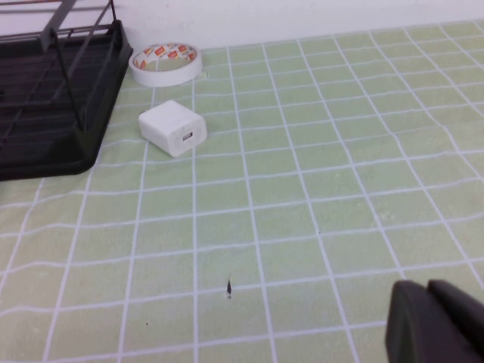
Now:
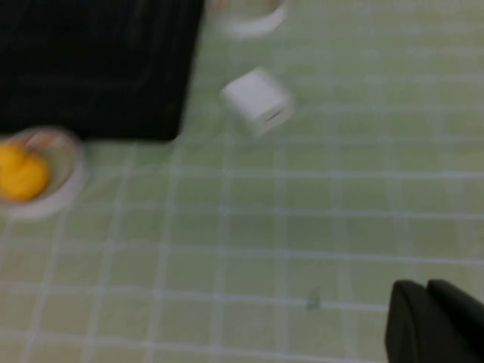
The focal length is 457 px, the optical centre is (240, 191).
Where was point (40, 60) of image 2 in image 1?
out of view
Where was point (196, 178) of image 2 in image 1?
[109, 198]
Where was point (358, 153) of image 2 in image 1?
[271, 160]
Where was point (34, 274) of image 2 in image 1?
out of view
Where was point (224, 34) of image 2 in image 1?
[138, 90]
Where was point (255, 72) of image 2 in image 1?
[169, 102]
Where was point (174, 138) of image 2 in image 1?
[85, 169]
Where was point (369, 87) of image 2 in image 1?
[276, 112]
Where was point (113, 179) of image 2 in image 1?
[18, 209]
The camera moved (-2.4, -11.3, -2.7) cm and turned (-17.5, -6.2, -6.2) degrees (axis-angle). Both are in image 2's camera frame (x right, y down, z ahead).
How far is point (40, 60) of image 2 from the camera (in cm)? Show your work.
Match in image 1: out of view, so can't triangulate
Estimated depth ≈ 49.1 cm
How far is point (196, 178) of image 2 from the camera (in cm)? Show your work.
Match in image 1: (109, 198)
Lens distortion: small
Corrected for the turn = (109, 198) rotated by (17.5, 6.2, 6.2) degrees = (164, 44)
Parallax in y = 44 - 178 = -134 px
Pixels from centre = 44 - 191 = -147 px
Depth = (focal length · move down - pixels from centre · move ahead) / parallax = (457 · (-11.3) - (-147) · (-2.7)) / (-134) = (-5164.1 - 396.9) / (-134) = -5561 / (-134) = 41.5 cm
